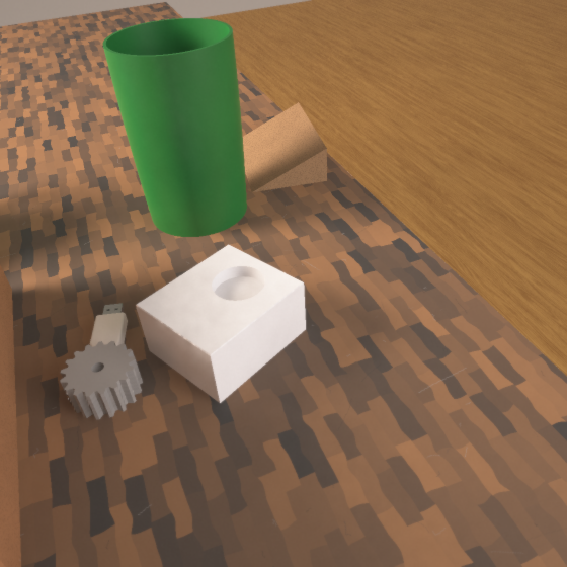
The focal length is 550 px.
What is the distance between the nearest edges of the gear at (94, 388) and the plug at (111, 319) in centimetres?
0.6 cm
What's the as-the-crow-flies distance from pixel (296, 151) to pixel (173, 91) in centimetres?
15.9 cm
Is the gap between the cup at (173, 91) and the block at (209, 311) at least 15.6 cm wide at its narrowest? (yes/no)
no
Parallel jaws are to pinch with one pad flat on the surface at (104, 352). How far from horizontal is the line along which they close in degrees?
90°
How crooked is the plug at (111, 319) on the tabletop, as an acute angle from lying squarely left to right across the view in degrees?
84°
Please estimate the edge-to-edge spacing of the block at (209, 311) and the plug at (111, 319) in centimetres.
1.7 cm
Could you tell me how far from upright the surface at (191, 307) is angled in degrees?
90°
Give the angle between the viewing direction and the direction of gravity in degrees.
51°
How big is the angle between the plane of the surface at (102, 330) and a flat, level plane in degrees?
0°
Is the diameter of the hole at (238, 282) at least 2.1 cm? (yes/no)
yes
